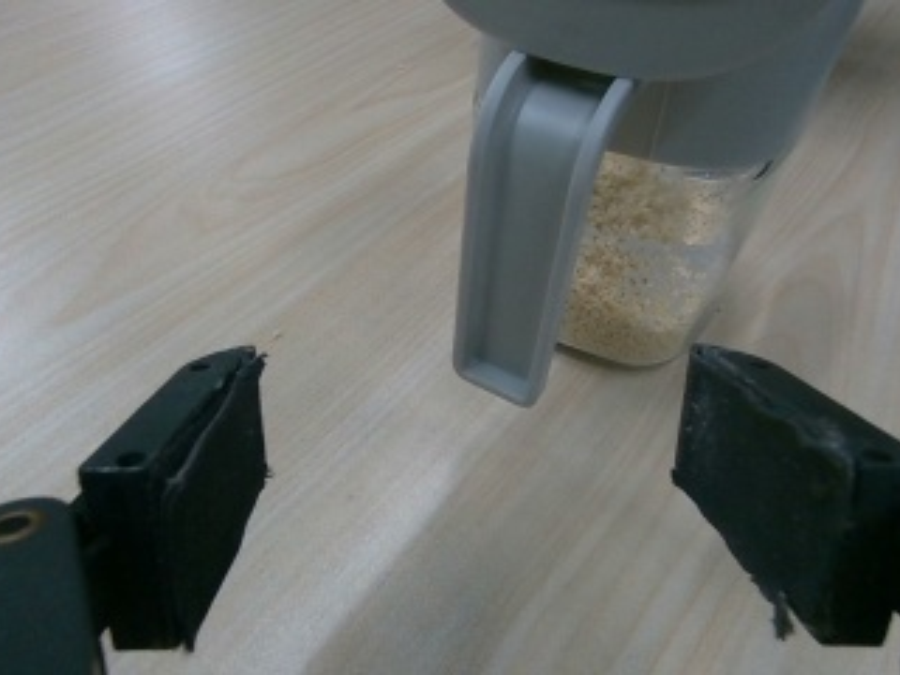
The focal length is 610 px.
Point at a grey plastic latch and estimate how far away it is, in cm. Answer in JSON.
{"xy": [549, 113], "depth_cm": 10.6}
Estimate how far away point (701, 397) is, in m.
0.092
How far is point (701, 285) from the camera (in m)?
0.156
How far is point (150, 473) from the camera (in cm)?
6.4
